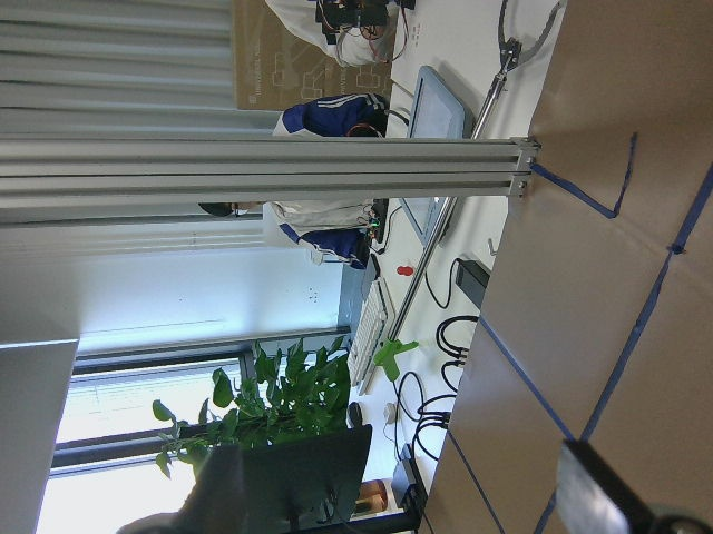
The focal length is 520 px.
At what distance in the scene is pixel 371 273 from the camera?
144.2 centimetres

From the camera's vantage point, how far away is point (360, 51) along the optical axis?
1.419m

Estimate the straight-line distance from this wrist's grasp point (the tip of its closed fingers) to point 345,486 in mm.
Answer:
1115

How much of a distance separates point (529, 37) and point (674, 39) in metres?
0.328

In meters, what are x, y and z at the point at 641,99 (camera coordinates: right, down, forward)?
(0.251, -0.149, 0.460)

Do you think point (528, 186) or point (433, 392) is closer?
point (528, 186)

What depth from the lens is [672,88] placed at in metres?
0.429

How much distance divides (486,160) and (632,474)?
0.353 m

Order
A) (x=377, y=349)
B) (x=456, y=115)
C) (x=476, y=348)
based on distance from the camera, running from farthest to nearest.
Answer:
(x=377, y=349), (x=456, y=115), (x=476, y=348)

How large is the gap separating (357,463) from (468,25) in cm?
90.6

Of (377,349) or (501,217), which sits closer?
(501,217)

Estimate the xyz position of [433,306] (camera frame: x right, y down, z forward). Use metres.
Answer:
(0.157, 0.083, 1.084)

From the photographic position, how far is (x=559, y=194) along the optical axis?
1.872 feet

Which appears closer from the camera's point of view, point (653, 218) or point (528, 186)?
point (653, 218)

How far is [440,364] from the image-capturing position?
1.074 m

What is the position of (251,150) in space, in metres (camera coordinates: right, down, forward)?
(-0.105, -0.113, 0.503)

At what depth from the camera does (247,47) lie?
271.6 cm

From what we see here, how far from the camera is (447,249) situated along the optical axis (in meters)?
1.001

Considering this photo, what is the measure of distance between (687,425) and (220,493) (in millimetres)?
449

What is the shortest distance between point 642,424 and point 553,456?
15.6 centimetres

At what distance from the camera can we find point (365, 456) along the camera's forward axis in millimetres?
1137

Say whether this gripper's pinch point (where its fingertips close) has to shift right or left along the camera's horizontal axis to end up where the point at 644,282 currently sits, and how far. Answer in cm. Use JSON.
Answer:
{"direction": "right", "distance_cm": 24.8}

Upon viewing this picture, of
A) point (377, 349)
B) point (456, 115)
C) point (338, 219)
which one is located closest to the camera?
point (456, 115)

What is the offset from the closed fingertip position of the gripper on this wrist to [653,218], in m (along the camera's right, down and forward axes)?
(0.248, -0.100, 0.296)

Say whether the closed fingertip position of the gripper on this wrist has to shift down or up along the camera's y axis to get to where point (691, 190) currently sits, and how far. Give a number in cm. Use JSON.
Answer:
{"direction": "up", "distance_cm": 12.0}

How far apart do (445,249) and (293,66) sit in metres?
2.156

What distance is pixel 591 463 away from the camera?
0.421 ft
